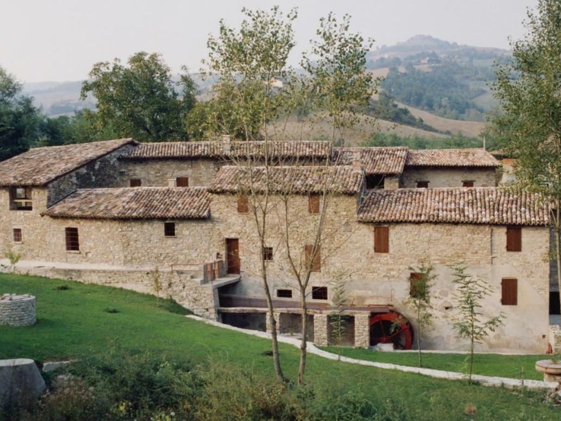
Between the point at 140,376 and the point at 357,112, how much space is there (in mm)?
8208

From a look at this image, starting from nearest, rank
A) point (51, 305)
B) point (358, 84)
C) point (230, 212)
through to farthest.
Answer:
point (358, 84) → point (51, 305) → point (230, 212)

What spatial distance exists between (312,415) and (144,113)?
122 ft

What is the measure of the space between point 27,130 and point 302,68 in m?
32.8

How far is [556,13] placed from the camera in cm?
1714

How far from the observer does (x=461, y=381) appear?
17.5 meters

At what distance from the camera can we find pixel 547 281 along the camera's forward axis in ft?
76.6

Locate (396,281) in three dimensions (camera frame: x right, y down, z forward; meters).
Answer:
(4.61, 2.83, 24.79)

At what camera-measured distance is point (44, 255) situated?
29.3 m

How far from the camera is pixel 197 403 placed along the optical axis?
41.9 ft

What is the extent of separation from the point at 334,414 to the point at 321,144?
20.8m

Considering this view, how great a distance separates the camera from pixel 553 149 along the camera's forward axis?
17.2 metres

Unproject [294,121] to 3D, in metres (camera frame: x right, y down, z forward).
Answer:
(0.37, -2.39, 16.65)

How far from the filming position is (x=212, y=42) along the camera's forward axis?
51.3ft

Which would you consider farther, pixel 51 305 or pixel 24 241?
pixel 24 241

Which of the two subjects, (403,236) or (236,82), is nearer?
(236,82)

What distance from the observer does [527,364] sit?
814 inches

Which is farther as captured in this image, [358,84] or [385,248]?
[385,248]

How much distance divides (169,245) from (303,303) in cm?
1341

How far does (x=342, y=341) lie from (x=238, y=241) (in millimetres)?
6294

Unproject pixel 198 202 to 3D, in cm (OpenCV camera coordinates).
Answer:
(-358, -37, 2739)

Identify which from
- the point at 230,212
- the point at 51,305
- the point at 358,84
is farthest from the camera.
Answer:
the point at 230,212

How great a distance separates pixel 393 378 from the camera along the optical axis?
1709cm
